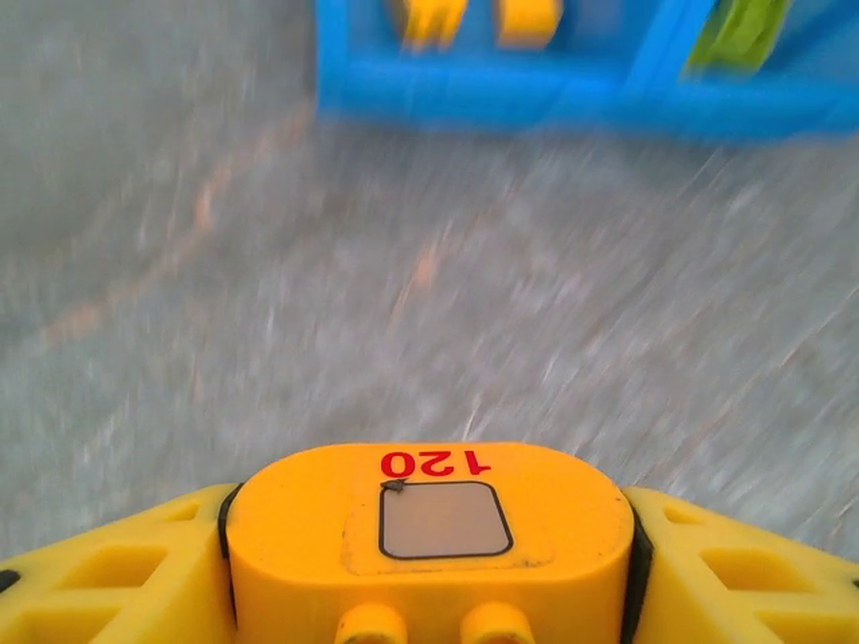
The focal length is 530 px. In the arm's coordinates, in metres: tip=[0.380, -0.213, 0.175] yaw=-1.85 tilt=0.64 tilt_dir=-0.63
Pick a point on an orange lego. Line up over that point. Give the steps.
Orange lego: pixel (537, 475)
Where the gripper would land: (429, 518)
Offset right in the picture ≈ 0.014 m
Offset up in the picture ≈ 0.009 m
Picture right, in the arm's axes = (cos(yaw), sin(yaw)) = (cos(-1.85), sin(-1.85)) = (-0.276, -0.961)
Picture up, in the arm's axes = (-sin(yaw), cos(yaw)) = (0.961, -0.276)
Move = offset right × picture right + offset up × picture up = 0.014 × (-0.276, -0.961) + 0.009 × (0.961, -0.276) = (0.005, -0.016) m
Target = tip + move = (0.380, -0.213) + (0.005, -0.016) = (0.385, -0.229) m
Distance to move = √(0.005² + (-0.016)²) = 0.017 m
Lined up before the move (within 0.02 m)? 0.017 < 0.02, so yes
